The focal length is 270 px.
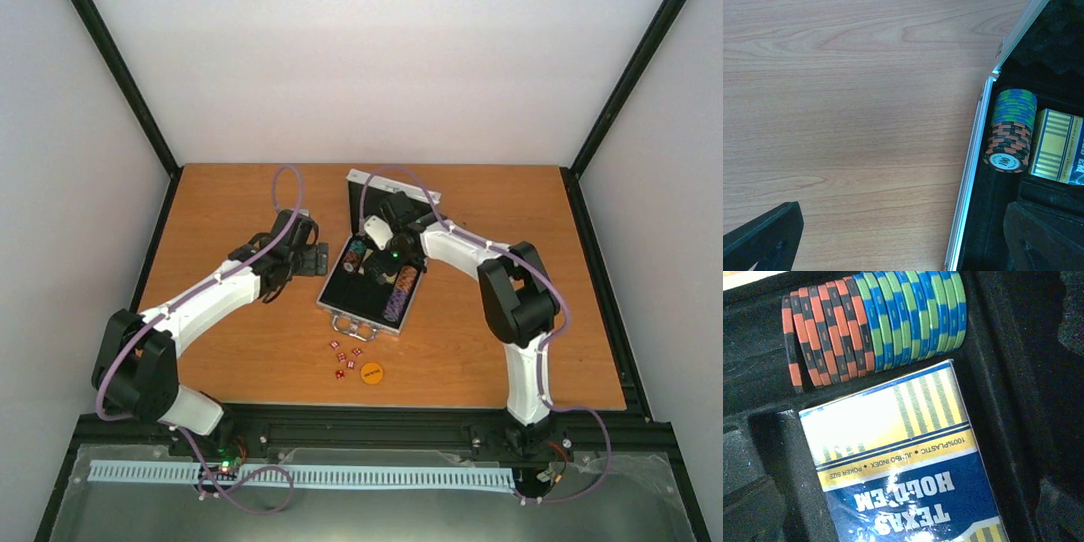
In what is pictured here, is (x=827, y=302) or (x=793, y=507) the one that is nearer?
(x=827, y=302)

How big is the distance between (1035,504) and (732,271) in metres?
0.175

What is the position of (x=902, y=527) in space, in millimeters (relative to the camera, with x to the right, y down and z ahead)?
(-1, 46, 104)

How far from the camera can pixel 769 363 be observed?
130mm

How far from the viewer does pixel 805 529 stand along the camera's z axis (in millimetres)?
130

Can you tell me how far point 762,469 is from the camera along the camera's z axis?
12.0 centimetres

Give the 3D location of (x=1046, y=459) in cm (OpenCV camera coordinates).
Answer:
(4.9, 1.8, 9.3)

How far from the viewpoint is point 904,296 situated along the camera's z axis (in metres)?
0.093

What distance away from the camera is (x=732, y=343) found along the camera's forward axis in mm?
125

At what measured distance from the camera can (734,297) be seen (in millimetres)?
109

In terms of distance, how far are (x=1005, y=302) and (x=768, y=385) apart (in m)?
0.109

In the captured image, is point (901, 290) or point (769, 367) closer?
point (901, 290)

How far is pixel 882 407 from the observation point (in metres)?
0.103

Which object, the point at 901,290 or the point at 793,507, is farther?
the point at 793,507

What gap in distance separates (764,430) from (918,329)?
0.272 feet

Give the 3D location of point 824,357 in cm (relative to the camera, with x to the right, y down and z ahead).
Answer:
(-2.8, -1.8, 9.7)

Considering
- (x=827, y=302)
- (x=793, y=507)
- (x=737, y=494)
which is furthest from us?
(x=793, y=507)

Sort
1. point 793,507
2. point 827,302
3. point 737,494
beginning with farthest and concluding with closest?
point 793,507 > point 827,302 > point 737,494

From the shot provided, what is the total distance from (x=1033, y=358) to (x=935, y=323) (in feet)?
0.118

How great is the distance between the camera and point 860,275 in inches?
3.90

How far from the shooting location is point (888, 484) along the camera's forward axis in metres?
0.104

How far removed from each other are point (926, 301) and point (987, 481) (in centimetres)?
6.6
